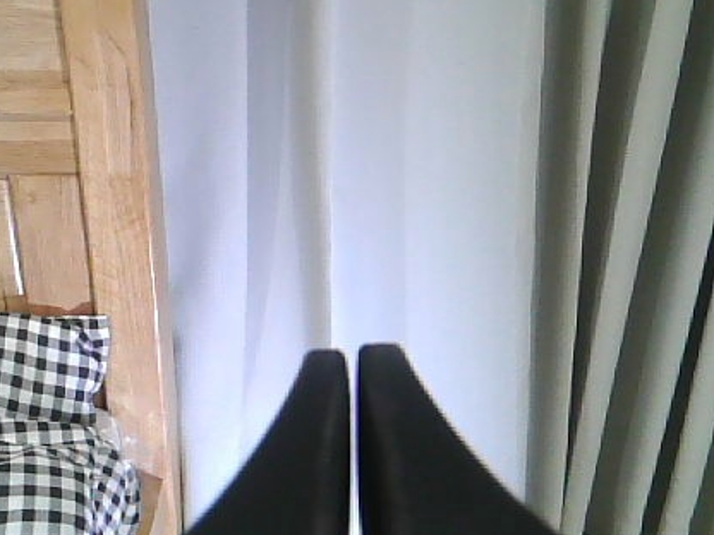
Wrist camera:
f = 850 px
In this image, the depth of the spot at pixel x=397, y=419 is roughly 10 centimetres.
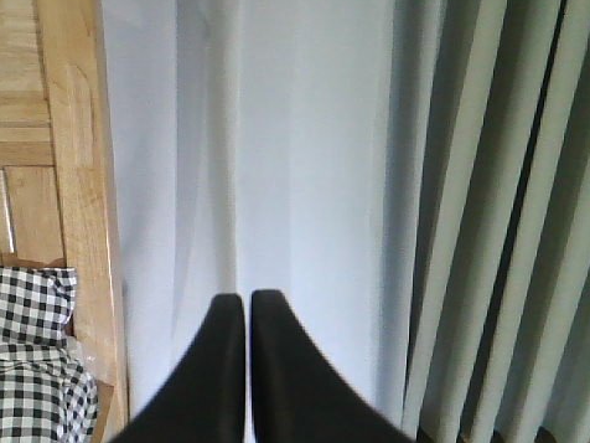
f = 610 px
In this image, the depth of the spot at pixel x=443, y=142 is roughly 102 centimetres.
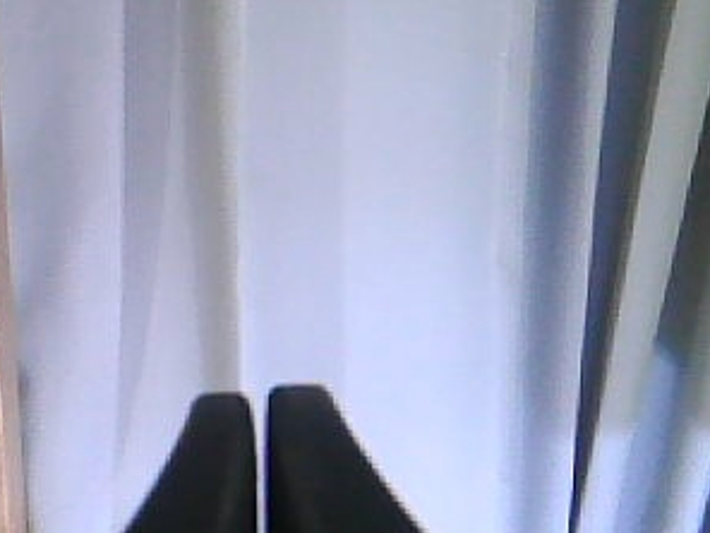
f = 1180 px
In this image, the depth of the spot at pixel x=85, y=301 is roughly 93 centimetres.
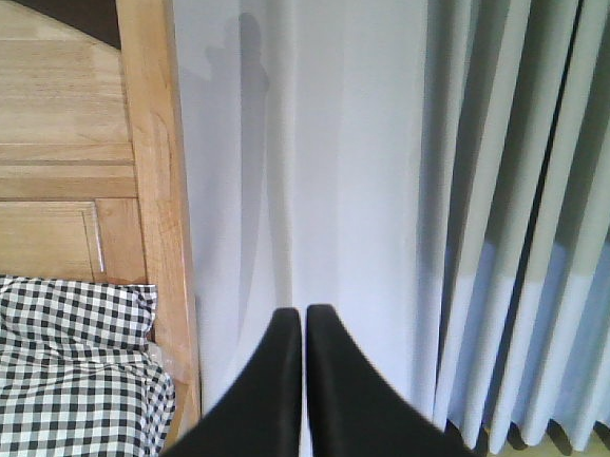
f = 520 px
In this image, the depth of the spot at pixel x=429, y=82 is roughly 92 centimetres.
